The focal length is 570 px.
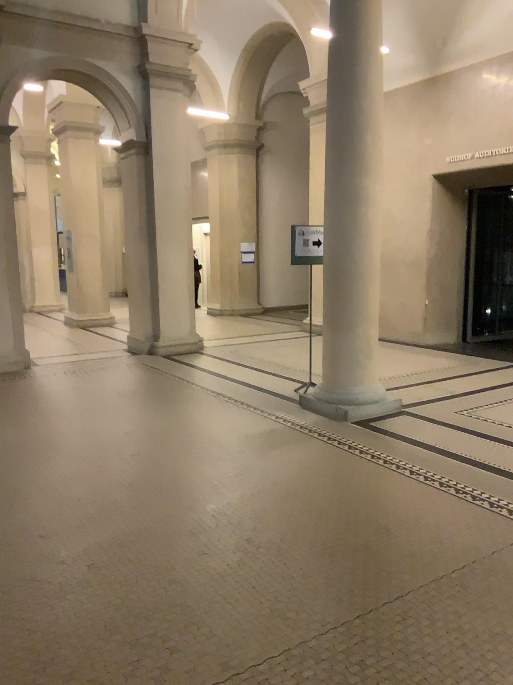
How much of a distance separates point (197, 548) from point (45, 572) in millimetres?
740

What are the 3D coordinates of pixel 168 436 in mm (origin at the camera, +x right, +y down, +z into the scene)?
(-714, 829, 4656)

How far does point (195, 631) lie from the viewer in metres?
2.31

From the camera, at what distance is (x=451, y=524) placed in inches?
124

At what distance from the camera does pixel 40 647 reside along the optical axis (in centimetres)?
223

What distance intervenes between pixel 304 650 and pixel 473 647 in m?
0.66

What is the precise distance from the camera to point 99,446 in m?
4.40

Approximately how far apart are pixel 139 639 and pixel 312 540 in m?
1.07

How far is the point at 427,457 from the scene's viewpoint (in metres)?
4.18

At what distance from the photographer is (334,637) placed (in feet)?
7.45

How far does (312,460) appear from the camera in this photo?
4160 millimetres

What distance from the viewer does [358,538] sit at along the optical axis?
9.91 feet

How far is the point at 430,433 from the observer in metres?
4.70

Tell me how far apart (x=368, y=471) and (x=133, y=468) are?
165cm

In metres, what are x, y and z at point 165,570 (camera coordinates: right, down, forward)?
(-0.43, 1.13, 2.73)

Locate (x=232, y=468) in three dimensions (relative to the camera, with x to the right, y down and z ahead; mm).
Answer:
(-162, 940, 4012)
